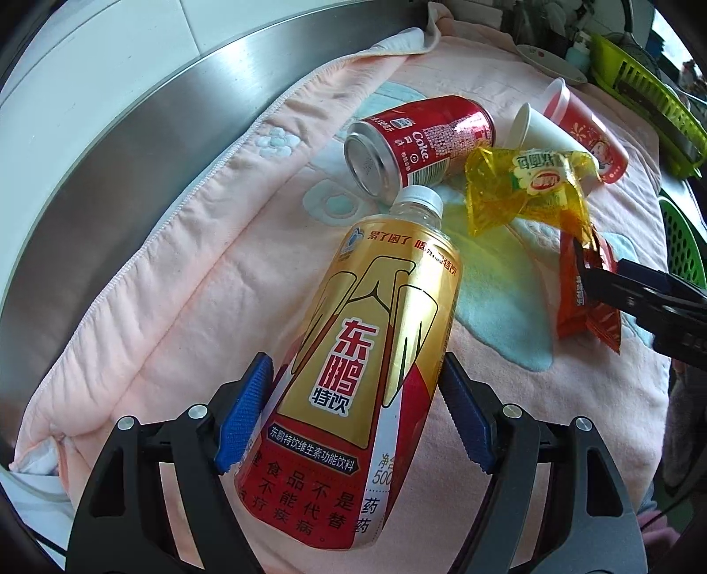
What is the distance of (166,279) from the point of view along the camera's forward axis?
166 mm

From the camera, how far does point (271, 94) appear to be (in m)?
0.230

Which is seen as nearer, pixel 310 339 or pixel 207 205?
pixel 310 339

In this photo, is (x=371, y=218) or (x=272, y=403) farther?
(x=371, y=218)

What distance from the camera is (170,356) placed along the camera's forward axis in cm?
15.8

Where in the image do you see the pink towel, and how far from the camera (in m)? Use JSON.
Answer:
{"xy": [186, 309], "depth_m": 0.172}

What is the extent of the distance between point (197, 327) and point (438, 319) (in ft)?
0.516

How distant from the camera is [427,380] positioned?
0.308ft

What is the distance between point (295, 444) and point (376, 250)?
80 millimetres

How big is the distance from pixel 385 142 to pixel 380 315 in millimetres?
106

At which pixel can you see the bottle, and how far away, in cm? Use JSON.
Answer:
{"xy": [367, 353], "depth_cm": 9.0}

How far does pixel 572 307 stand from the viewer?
13.5 centimetres

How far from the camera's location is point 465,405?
82 mm

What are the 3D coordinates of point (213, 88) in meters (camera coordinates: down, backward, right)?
(-0.177, -0.173, -0.128)

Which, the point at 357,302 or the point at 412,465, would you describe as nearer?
the point at 357,302

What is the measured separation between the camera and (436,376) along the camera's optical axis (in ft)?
0.326

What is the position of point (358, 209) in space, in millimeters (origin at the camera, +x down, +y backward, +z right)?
(-56, -198, 2)

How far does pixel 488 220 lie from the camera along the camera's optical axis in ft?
0.518

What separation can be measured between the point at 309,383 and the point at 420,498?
10.9 centimetres
